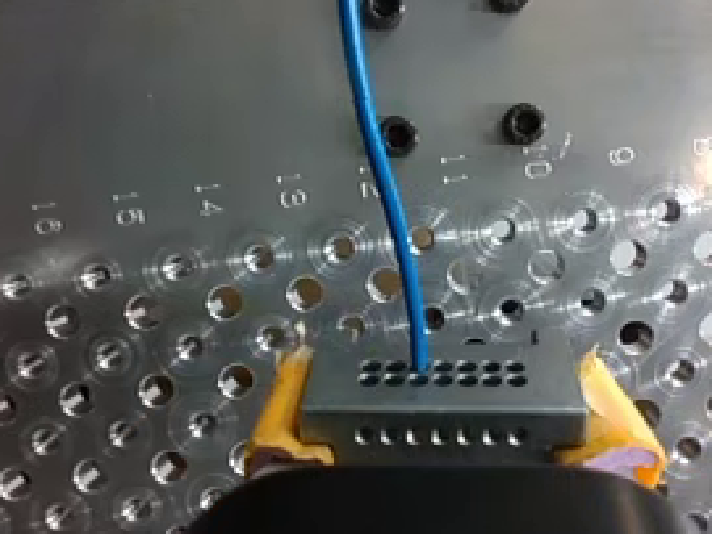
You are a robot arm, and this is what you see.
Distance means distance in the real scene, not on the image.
Let me check the distance from the spot at (17,516) to the spot at (187,253). Round it. around 8 centimetres
In this image, is the spot at (187,253) over 12 centimetres away from the camera? Reply YES or NO. YES
what's the real distance the spot at (503,193) to the spot at (650,51)
Round it. around 5 centimetres
how far away is the spot at (140,303) from the camera in this shot
Round it. around 20 centimetres
Distance of the spot at (650,51) from the lens? Round it. around 18 centimetres
Judge whether the spot at (282,309) lies more than 50 centimetres away from the camera. Reply YES or NO. NO
Give me the range from the camera to the spot at (17,516). Round it. around 21 centimetres
